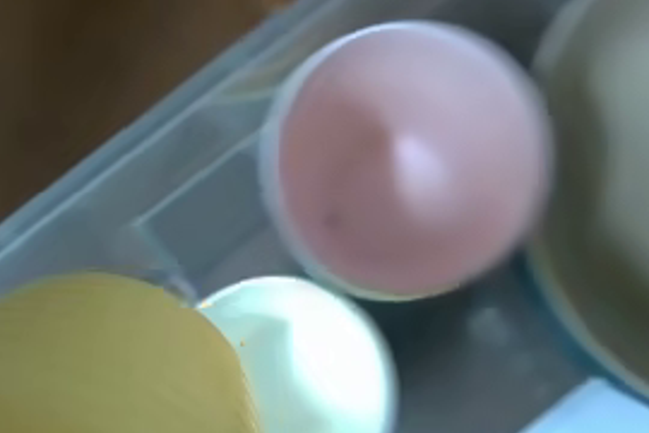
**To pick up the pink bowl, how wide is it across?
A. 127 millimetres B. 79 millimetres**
B

